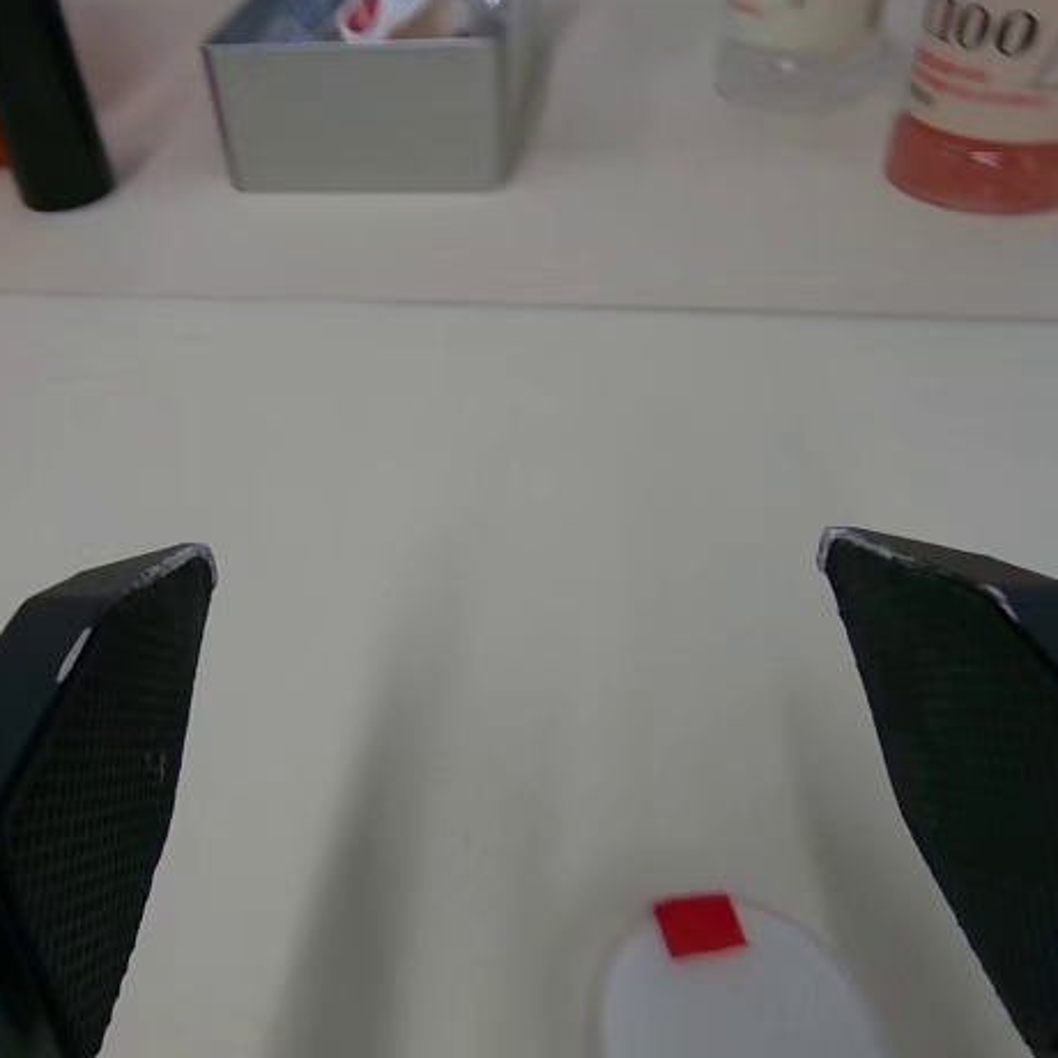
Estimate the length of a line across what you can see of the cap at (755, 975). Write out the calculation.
Physical size ≈ 3.2 cm
Edge pixels: (608, 975), (849, 975)
Size in pixels = 849 - 608 = 241 px
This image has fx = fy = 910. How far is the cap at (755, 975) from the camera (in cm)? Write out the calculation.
Depth = focal length × physical size / size in pixels = 910 × 3.2 / 241 = 12.1 cm
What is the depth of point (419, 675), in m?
0.172
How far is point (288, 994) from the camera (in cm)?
13.0
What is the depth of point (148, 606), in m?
0.083
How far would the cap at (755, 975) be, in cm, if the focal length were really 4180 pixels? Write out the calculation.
Depth = focal length × physical size / size in pixels = 4180 × 3.2 / 241 = 55.5 cm
